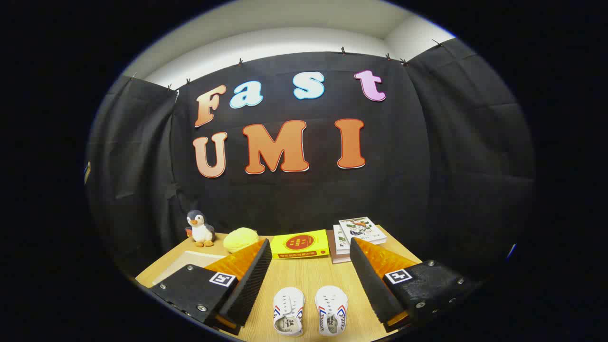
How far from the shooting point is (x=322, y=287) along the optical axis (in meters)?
0.375

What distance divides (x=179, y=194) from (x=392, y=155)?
150.9 cm

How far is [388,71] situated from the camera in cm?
74.8

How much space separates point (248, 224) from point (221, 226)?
236 millimetres

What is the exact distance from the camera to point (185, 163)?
34.18 inches

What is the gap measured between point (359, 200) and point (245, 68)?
4.271 ft

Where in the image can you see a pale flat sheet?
[188,261]

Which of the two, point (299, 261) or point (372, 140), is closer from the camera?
point (299, 261)

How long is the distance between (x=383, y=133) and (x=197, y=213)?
114.8 cm

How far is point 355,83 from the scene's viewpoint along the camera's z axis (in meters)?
0.787

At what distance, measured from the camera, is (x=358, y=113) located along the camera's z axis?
81.0 centimetres

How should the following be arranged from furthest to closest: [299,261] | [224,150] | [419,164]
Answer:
[224,150] > [419,164] > [299,261]

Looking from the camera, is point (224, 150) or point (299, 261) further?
point (224, 150)

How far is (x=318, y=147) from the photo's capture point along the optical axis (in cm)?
83.7

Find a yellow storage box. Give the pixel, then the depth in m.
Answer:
(299, 244), 0.600 m

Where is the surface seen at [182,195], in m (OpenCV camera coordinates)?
(-0.953, 0.156, 0.876)

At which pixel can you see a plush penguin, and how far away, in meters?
(199, 229), 0.612 meters

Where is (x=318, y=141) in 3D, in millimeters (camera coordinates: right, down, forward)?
(53, -223, 832)

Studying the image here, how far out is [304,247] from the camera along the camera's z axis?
0.569 m

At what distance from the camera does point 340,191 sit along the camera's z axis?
86.6 cm
